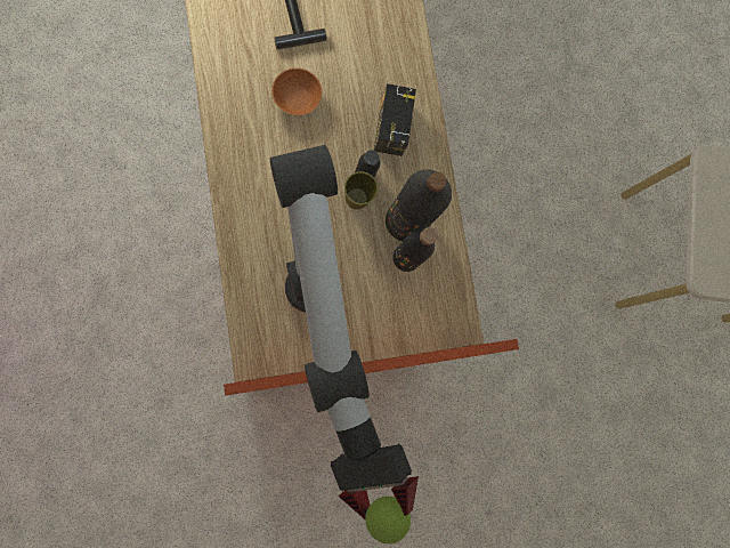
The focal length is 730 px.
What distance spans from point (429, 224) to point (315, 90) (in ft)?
1.33

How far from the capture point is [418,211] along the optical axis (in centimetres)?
130.3

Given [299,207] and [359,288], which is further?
[359,288]

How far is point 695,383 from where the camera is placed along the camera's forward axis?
241.8 centimetres

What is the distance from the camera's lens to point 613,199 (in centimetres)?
248.4

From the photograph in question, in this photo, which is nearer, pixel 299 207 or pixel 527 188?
pixel 299 207

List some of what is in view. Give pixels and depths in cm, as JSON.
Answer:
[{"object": "box", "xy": [395, 120], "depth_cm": 149.0}, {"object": "bottle", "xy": [415, 249], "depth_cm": 136.3}, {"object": "hammer", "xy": [298, 31], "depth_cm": 155.2}]

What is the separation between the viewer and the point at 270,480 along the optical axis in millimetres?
2206

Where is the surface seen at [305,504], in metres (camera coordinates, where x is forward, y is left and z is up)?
(2.207, 0.182, -0.700)

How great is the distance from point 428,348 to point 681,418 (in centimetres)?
131.3

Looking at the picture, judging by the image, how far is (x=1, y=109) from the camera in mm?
2279

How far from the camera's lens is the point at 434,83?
1.60m

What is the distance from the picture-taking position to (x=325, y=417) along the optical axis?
2255 mm

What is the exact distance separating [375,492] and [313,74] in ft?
4.30

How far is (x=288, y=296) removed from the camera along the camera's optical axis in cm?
145.5

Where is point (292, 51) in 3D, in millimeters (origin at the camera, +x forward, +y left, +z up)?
(1570, 157, 480)

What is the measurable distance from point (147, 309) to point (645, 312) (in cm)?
162.3
